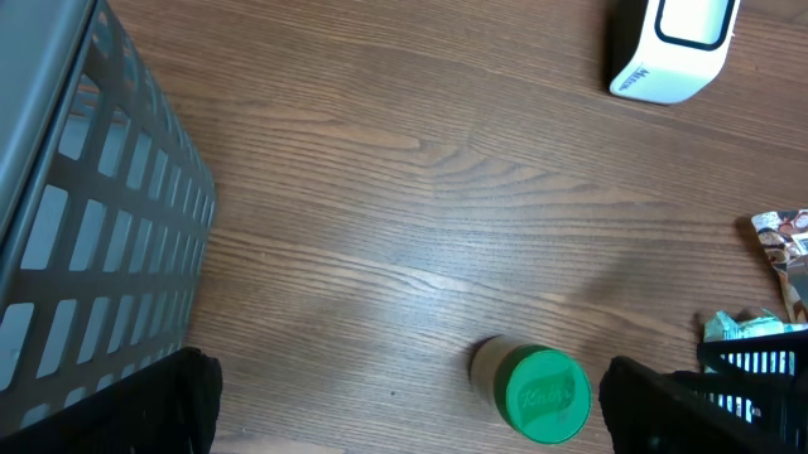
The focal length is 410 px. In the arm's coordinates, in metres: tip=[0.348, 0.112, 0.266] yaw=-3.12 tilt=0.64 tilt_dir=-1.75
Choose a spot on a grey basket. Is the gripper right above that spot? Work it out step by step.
Grey basket: pixel (107, 194)
Going straight down, the gripper lands at: (357, 316)
Gap right in the image ≈ -0.104 m
Gap up in the image ≈ 0.054 m
Image right, in the arm's axes = (cos(yaw), sin(yaw)) = (cos(-3.12), sin(-3.12)) = (-1.000, -0.022)
Image up, in the arm's axes = (-sin(yaw), cos(yaw)) = (0.022, -1.000)
Move = gap right × image right + gap up × image up = -0.104 × (-1.000, -0.022) + 0.054 × (0.022, -1.000) = (0.105, -0.052) m
Goal = tip + move = (0.348, 0.112) + (0.105, -0.052) = (0.453, 0.060) m
Length of the move = √(0.105² + (-0.052)²) = 0.117 m
Lined up (within 0.02 m)? 0.117 ≥ 0.02, so no
